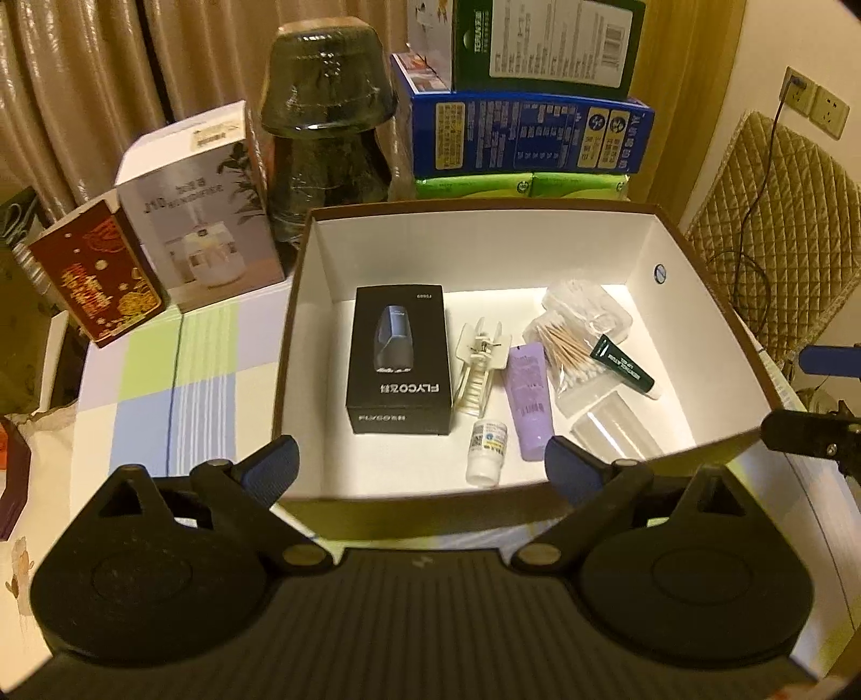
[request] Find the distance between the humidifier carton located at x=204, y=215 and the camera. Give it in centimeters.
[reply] approximately 33.4 cm
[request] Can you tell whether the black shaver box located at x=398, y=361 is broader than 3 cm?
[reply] yes
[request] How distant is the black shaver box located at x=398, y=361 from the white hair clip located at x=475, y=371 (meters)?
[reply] approximately 0.075 m
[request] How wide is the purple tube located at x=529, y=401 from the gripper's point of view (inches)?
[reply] approximately 1.3 in
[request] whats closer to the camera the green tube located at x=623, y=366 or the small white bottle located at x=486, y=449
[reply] the small white bottle
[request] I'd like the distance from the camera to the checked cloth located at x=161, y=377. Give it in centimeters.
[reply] approximately 35.6 cm
